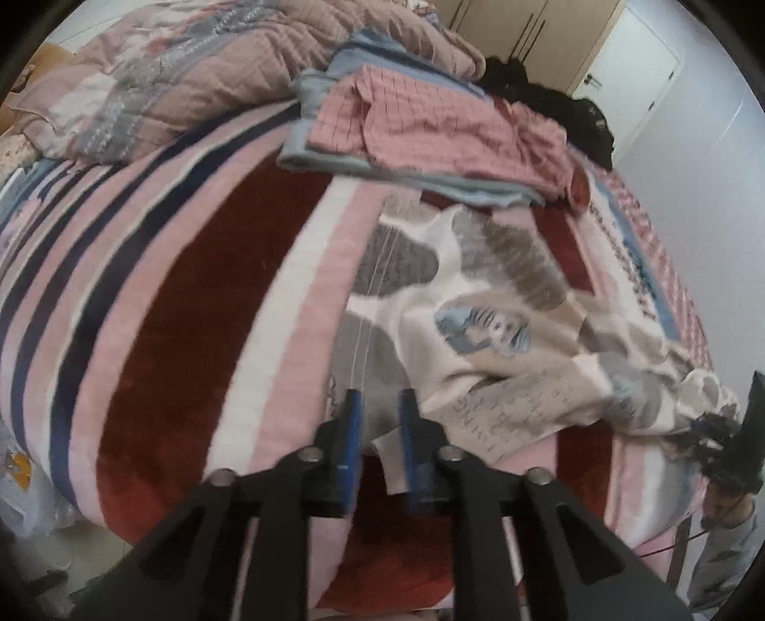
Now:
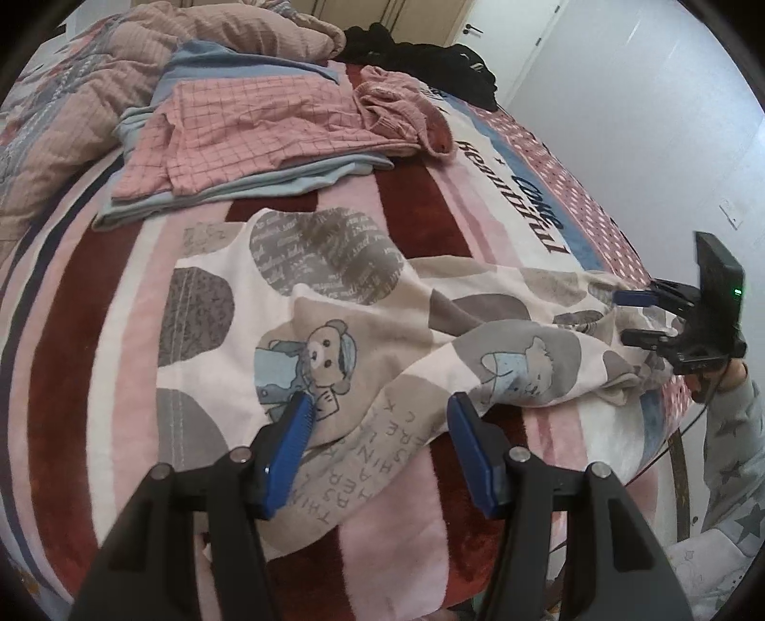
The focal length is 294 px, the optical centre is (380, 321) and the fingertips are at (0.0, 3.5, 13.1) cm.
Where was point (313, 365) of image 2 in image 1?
[492, 334]
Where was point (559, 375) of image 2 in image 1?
[647, 410]
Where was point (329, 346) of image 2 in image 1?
[510, 328]
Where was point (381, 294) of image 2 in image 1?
[547, 307]
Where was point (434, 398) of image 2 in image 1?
[584, 388]
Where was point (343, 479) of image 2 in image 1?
[510, 420]
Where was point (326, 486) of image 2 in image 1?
[494, 421]
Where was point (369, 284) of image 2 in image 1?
[539, 296]
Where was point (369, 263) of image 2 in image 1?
[545, 280]
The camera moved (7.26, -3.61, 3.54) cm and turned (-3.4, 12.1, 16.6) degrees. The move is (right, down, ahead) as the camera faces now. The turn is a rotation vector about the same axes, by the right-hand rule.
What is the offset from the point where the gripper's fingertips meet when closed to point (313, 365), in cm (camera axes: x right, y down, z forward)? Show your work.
In image 1: (492, 334)
Lens distortion: too large to triangulate
Depth by eye: about 14.8 cm
Right of the camera: about -3.5 cm
Down from the camera: about 2.3 cm
From the fingertips = (right, down, depth) - fingertips = (-3.5, 2.3, 14.8) - (0.0, 3.5, 13.1) = (-3.5, -1.2, 1.7) cm
Between the fingers? no
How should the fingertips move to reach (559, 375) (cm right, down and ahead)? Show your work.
In image 1: (647, 410)
Lens distortion: too large to triangulate
Depth by eye: about 16.8 cm
Right of the camera: about 12.0 cm
Down from the camera: about 3.6 cm
From the fingertips = (right, down, depth) - fingertips = (12.0, 3.6, 16.8) - (0.0, 3.5, 13.1) = (12.0, 0.1, 3.7) cm
Between the fingers? no
